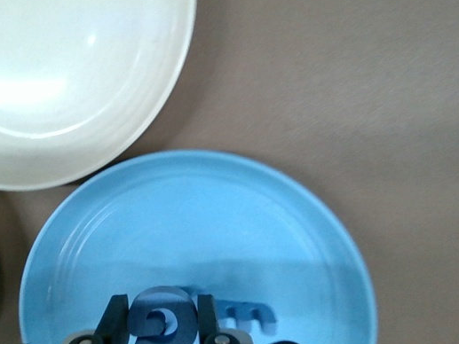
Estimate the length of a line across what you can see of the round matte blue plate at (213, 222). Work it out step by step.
True span ≈ 18.4 cm
Edges: (35, 243), (369, 277)
Apparent span = √((369 - 35)² + (277 - 243)²) = 336 px
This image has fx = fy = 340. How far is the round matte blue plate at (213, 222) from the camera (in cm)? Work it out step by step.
Depth = focal length × true span / apparent span = 340 × 18.4 / 336 = 18.6 cm
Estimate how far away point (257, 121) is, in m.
0.200
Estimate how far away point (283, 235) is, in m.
0.197
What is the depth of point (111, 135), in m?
0.195
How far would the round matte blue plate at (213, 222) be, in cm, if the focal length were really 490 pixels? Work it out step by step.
Depth = focal length × true span / apparent span = 490 × 18.4 / 336 = 26.8 cm
